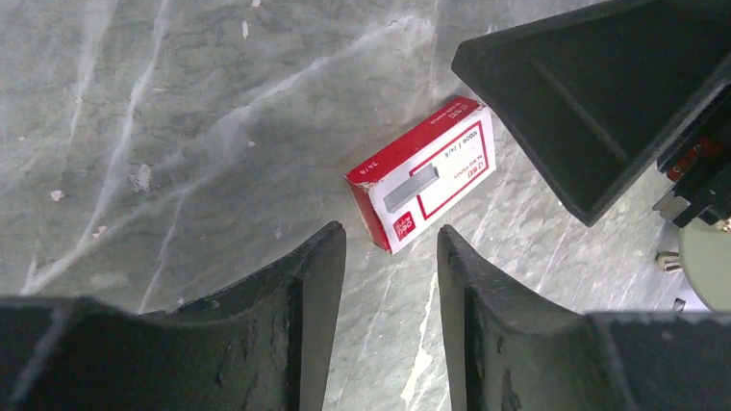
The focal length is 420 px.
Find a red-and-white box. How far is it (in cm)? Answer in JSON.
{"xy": [415, 179], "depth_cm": 16.8}
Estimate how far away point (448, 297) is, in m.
0.106
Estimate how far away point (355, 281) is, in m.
0.187
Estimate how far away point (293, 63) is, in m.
0.138
